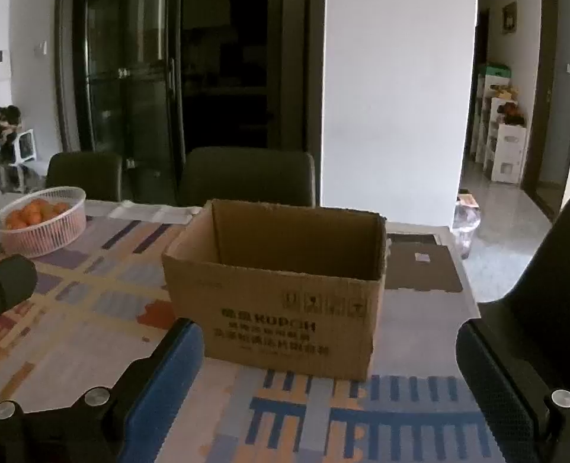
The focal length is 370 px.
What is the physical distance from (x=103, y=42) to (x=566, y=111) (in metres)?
3.429

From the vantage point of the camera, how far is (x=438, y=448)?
0.990 feet

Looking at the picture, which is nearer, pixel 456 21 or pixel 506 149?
pixel 456 21

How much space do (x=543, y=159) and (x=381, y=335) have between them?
133.27 inches

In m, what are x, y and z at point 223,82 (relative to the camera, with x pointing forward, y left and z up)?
(1.688, 0.321, 0.727)

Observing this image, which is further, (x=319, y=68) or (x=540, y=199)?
(x=540, y=199)

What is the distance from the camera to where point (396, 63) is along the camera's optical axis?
128.2 cm

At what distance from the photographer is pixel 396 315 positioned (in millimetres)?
503

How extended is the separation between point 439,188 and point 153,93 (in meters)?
1.484

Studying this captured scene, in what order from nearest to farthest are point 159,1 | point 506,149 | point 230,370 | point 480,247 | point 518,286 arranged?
point 230,370 → point 518,286 → point 159,1 → point 480,247 → point 506,149

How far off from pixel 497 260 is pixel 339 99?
4.619 feet

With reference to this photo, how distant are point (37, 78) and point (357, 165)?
198.0 centimetres

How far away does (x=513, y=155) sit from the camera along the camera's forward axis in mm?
3016

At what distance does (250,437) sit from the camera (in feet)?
1.102

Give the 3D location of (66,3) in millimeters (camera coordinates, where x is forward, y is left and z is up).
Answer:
(1534, 1329, 1282)

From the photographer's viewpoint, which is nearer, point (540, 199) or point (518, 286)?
point (518, 286)

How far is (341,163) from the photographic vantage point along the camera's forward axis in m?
1.519

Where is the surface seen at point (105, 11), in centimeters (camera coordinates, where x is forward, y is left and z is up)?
(158.8, 104.2, 119.0)

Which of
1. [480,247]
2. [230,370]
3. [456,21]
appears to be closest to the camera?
[230,370]

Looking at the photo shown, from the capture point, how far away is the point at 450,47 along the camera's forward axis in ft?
3.917

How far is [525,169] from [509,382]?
3732mm

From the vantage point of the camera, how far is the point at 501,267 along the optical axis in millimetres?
1886

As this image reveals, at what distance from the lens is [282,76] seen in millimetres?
1595
